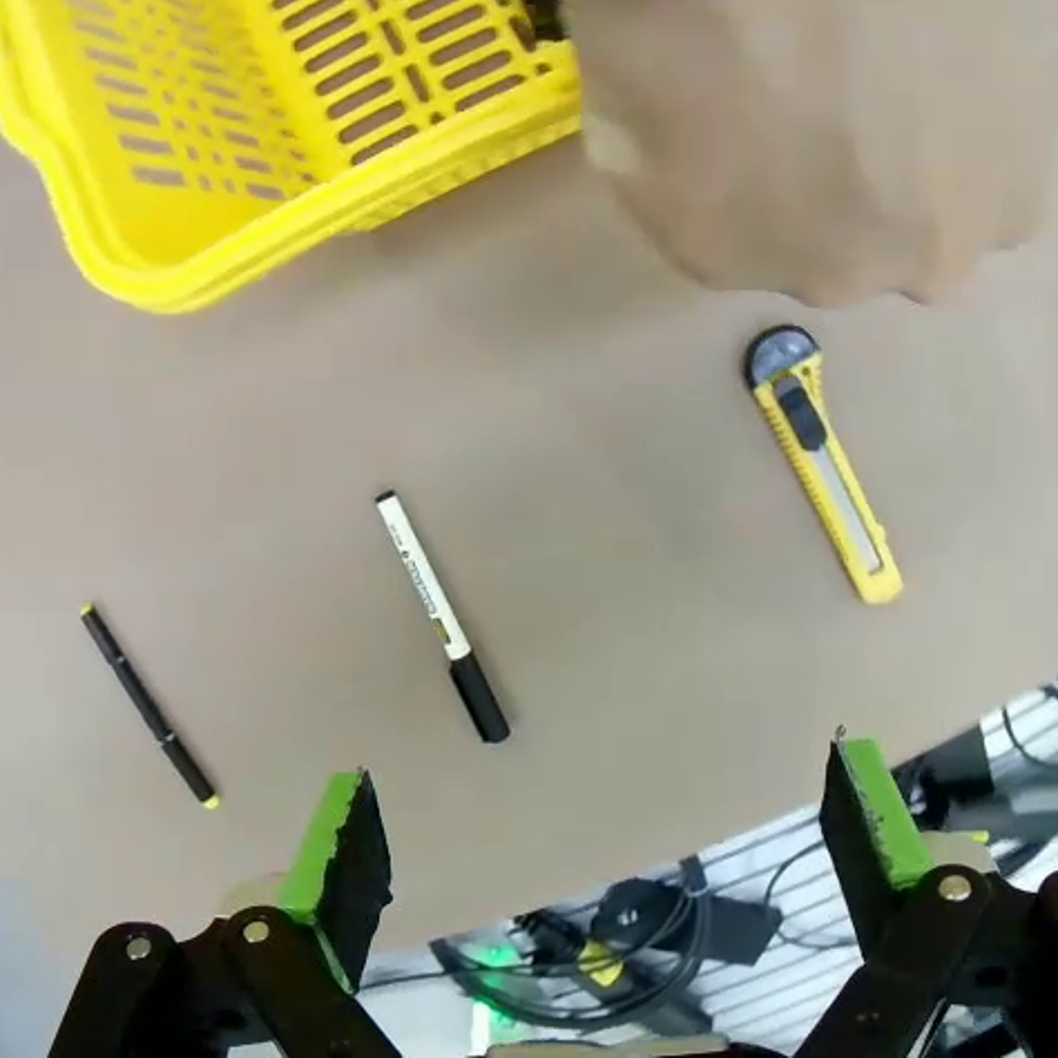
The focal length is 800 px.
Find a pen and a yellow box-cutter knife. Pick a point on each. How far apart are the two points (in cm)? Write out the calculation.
Pen: at (472, 688), depth ≈ 39.7 cm
Yellow box-cutter knife: at (784, 356), depth ≈ 35.4 cm
Difference across the image ≈ 21.6 cm
Depth difference = 39.7 - 35.4 = 4.3 cm
Distance = √(difference across the image² + depth difference²) = √(21.6² + 4.3²) = 22.0 cm
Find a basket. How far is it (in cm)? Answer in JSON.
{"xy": [210, 130], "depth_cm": 23.8}
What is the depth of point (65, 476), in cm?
37.5
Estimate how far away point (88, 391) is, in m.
0.363
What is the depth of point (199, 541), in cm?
38.6
